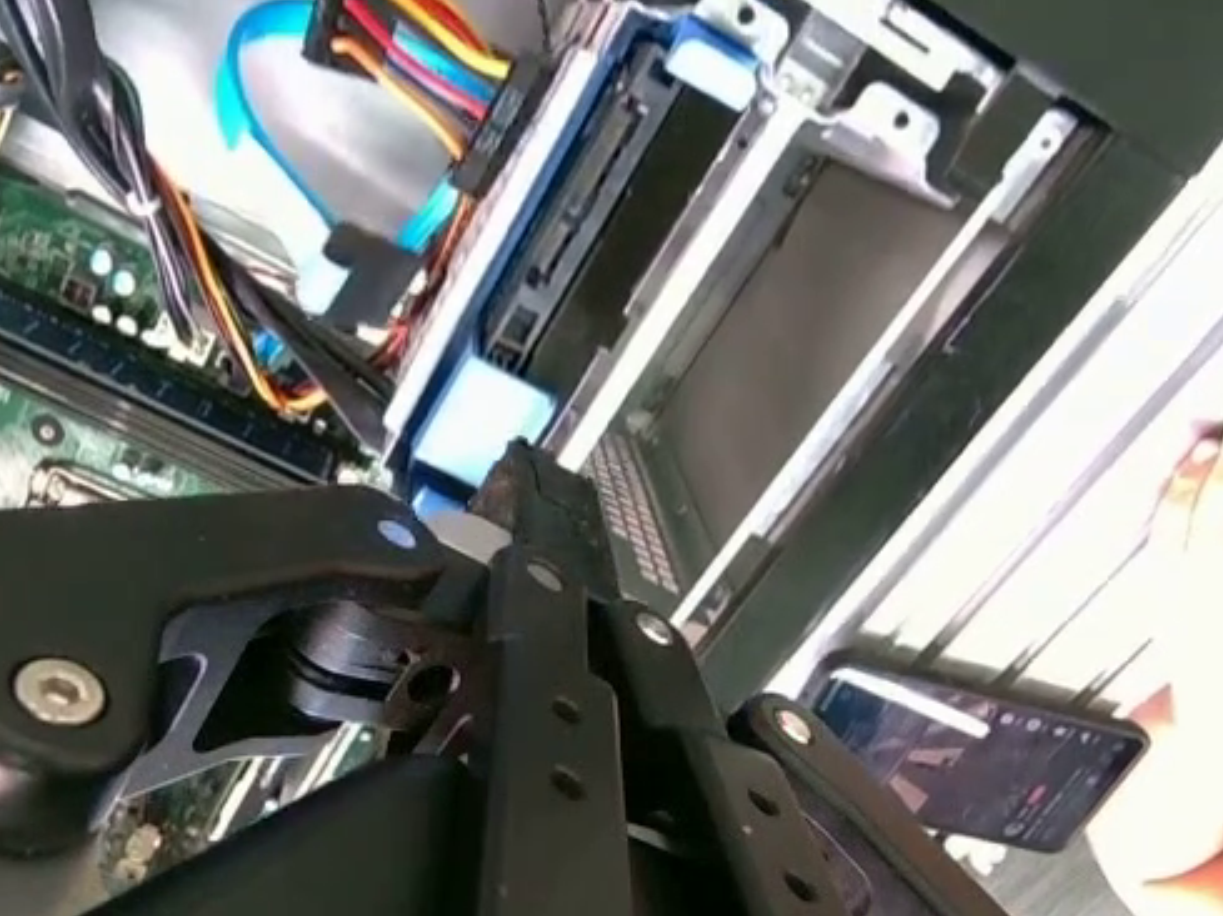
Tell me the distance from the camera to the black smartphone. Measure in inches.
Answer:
17.7 inches.
